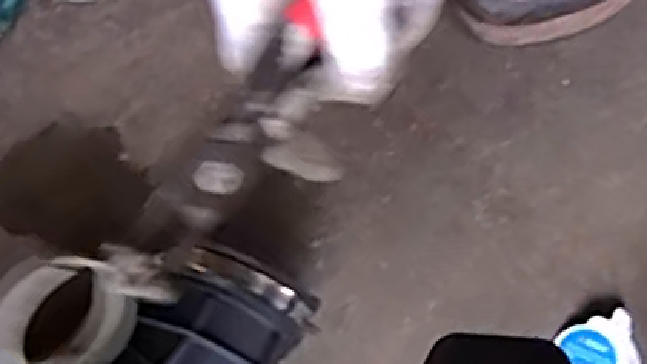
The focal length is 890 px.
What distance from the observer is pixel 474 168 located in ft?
1.968

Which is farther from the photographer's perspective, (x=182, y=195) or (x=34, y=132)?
(x=34, y=132)

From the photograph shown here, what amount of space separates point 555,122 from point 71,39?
34.7 centimetres

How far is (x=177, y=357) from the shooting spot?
0.481 metres

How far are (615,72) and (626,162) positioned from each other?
0.067 meters

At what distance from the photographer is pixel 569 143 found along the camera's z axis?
23.70 inches

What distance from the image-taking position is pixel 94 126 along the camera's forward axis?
0.622 metres

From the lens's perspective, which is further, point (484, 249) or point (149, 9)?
point (149, 9)

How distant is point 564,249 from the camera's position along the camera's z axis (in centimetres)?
58.2

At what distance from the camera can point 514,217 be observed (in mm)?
588

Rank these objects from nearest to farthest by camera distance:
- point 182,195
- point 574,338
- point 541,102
point 182,195 < point 574,338 < point 541,102

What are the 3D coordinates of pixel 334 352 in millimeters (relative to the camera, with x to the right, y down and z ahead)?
(7, 107, 569)

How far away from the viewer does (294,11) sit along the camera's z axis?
14.69 inches

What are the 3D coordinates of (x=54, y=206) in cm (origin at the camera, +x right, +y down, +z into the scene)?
(-17.7, 1.6, 60.1)

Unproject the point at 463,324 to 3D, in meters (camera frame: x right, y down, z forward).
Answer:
(0.089, 0.090, 0.567)

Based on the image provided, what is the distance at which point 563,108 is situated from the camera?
611 millimetres

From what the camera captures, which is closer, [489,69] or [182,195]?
[182,195]

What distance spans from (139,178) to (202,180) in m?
0.260

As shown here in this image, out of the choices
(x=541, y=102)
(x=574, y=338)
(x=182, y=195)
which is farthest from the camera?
(x=541, y=102)

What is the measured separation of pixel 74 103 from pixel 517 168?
308 mm

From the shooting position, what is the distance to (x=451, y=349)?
1.218ft

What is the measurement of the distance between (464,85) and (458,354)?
0.291 m

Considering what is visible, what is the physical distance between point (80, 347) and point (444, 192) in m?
0.311
